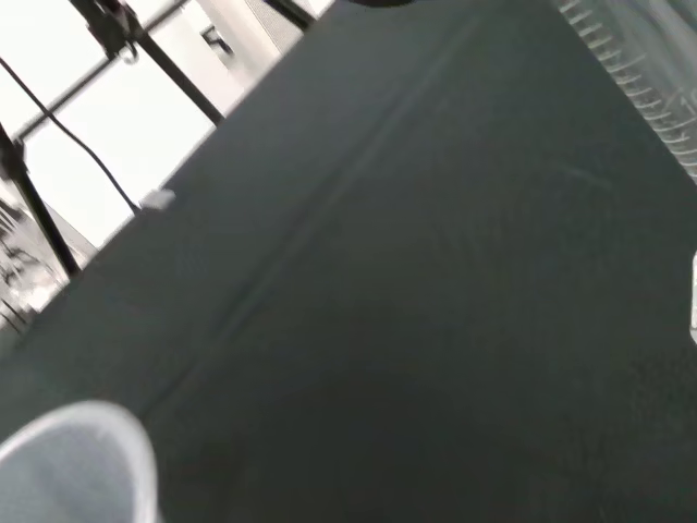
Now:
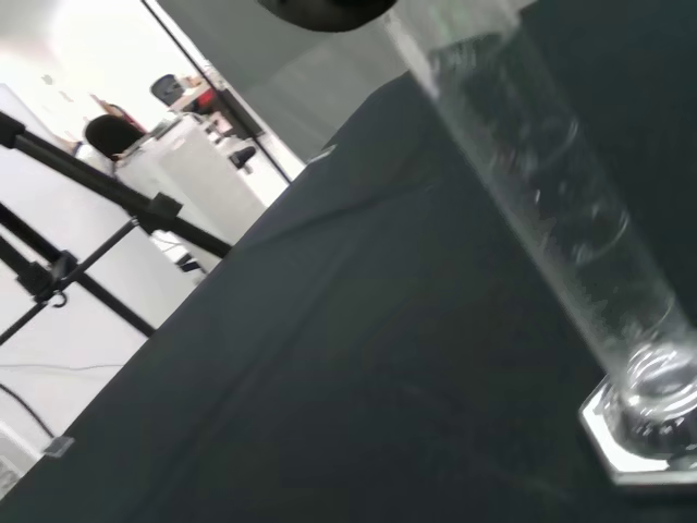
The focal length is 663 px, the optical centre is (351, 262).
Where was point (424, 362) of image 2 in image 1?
[583, 146]
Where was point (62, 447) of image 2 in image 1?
[164, 200]
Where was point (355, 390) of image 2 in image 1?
[502, 169]
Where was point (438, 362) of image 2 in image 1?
[601, 147]
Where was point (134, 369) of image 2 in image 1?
[226, 133]
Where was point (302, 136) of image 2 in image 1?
out of view
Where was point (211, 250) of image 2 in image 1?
[293, 17]
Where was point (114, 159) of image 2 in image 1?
out of view
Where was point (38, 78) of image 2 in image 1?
out of view
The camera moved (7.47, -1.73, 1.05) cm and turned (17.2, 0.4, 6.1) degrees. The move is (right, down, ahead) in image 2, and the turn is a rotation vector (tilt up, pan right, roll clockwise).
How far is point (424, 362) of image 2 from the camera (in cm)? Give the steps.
Match in image 1: (583, 146)
Lens distortion: small
With the camera's turn undone = (583, 146) rotated by (-17.2, -0.4, -6.1) degrees = (572, 323)
Disparity in x = 572 - 424 = 148 px
Pixels from centre = 572 - 351 = 221 px
Depth = (focal length * move right - pixels from centre * move ahead) / disparity = (663 * 7.47 - 221 * 1.05) / 148 = (4952.61 - 232.05) / 148 = 4720.56 / 148 = 31.9 cm
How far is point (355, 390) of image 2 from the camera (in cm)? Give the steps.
Match in image 1: (502, 169)
Lens distortion: small
With the camera's turn undone = (502, 169) rotated by (-17.2, -0.4, -6.1) degrees = (497, 354)
Disparity in x = 497 - 355 = 142 px
Pixels from centre = 497 - 351 = 146 px
Depth = (focal length * move right - pixels from centre * move ahead) / disparity = (663 * 7.47 - 146 * 1.05) / 142 = (4952.61 - 153.3) / 142 = 4799.31 / 142 = 33.8 cm
